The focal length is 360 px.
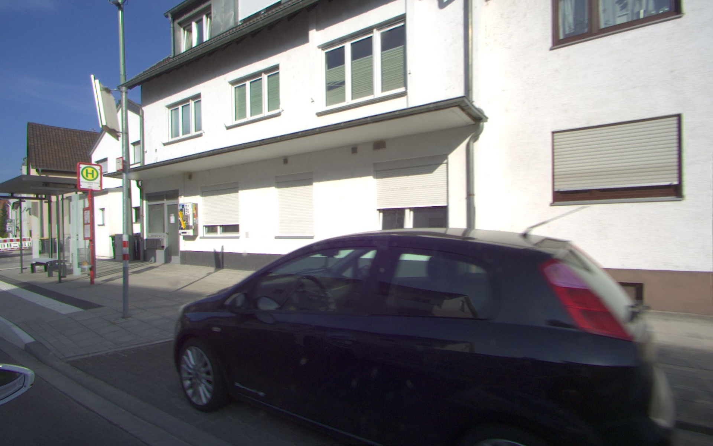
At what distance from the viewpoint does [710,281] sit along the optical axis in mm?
5546

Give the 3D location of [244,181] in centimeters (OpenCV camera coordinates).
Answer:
(-334, -136, 1079)

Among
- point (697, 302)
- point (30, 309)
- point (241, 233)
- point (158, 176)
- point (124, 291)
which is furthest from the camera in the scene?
point (158, 176)

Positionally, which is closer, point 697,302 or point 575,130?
point 697,302

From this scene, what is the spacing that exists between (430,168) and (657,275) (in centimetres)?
421

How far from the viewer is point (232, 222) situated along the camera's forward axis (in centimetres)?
1121

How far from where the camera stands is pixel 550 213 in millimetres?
6732

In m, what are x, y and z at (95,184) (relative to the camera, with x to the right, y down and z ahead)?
(-6.30, -1.04, 8.81)

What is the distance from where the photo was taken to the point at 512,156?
711 centimetres

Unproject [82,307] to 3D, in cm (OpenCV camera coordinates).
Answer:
(-477, 129, 634)

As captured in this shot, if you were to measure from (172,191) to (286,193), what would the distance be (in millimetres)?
5501

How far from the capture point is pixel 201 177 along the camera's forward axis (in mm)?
11903

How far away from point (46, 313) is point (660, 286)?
32.7 ft

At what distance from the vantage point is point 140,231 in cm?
1480

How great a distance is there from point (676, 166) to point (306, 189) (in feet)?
24.2

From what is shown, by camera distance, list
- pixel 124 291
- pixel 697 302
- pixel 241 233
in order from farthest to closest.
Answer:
pixel 241 233 > pixel 124 291 > pixel 697 302

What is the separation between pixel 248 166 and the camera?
1067 cm

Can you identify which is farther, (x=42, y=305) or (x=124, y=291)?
(x=124, y=291)

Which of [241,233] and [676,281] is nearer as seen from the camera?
[676,281]

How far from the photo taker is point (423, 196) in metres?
7.71

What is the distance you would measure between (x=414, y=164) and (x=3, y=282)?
1067 centimetres

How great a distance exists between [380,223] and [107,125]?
17.6 ft

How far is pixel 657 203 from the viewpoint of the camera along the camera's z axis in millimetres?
5876
